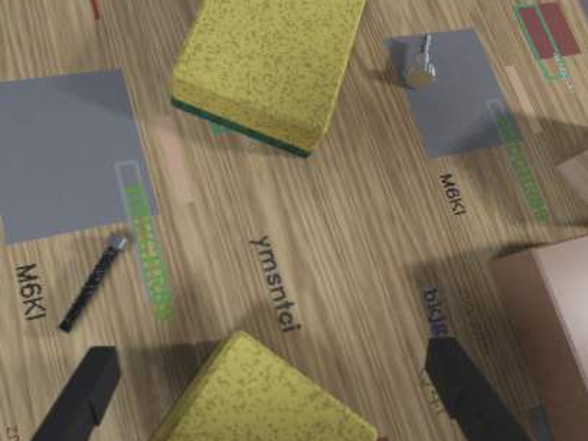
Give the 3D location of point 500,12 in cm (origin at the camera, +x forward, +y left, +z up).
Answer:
(29.6, -12.3, 12.4)

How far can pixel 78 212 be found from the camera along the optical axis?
0.182m

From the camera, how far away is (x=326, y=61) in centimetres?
21.2

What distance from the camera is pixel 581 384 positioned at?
19.6 centimetres

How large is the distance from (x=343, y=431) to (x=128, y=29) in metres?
0.201

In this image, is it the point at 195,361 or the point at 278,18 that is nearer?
the point at 195,361

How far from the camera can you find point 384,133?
242 mm

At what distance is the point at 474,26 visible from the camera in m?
0.285

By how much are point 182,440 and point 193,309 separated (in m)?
0.062

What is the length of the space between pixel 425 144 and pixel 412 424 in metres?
0.140

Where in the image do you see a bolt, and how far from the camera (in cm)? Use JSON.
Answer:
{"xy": [94, 278], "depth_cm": 16.9}

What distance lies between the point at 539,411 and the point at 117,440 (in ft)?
0.629

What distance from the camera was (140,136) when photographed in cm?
20.2

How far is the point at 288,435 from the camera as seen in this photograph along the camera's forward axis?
0.140 meters

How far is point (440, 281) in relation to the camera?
22.3cm

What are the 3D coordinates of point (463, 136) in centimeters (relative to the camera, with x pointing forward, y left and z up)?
(25.6, -9.0, 4.4)
